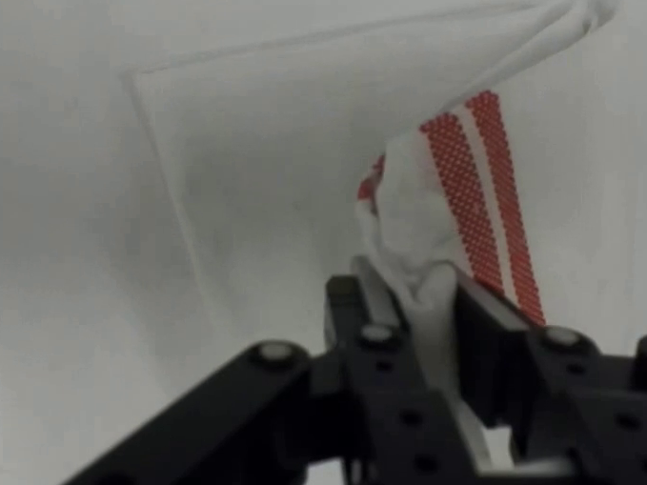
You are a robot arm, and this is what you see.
the spot at (305, 242) to the spot at (281, 28) depth separation = 1.6 in
depth reading for the spot at (643, 282) = 11.9 in
sensor-to-spot at (608, 272) distance = 11.6 in
viewer distance to the spot at (589, 102) = 10.3 in
Euclidean the spot at (643, 282)–the spot at (636, 200) = 1.5 in
range to the spot at (636, 200) = 11.2 in
measured distance the spot at (305, 242) to the spot at (281, 28) = 3.5 in
